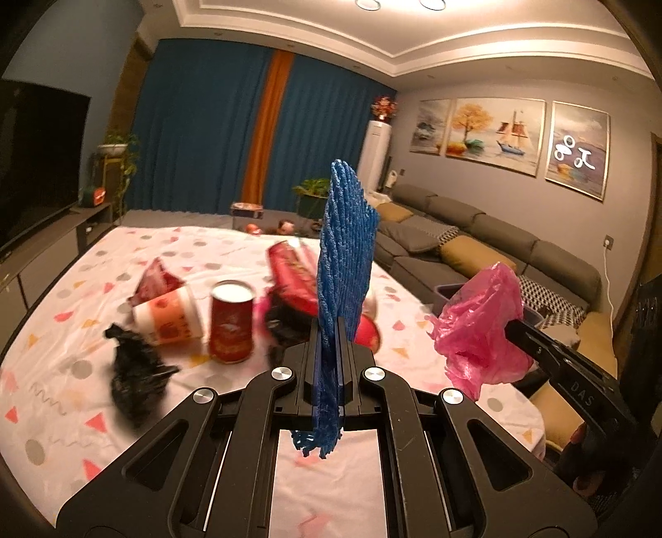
At what distance from the camera does point column 222, row 170 appear? A rough figure will do. Use a full sentence.
Answer: The picture puts point column 222, row 170 at a depth of 9 ft.
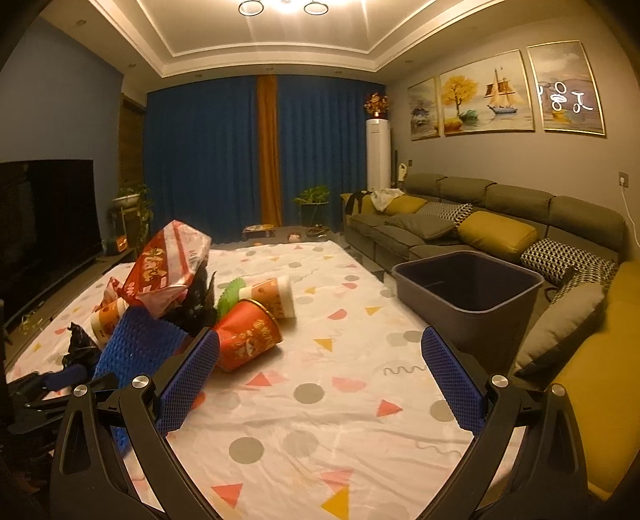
At what distance from the camera does point column 468, row 241 appear? A rough figure will do. Use a full sentence.
Answer: The picture puts point column 468, row 241 at a depth of 5 ft.
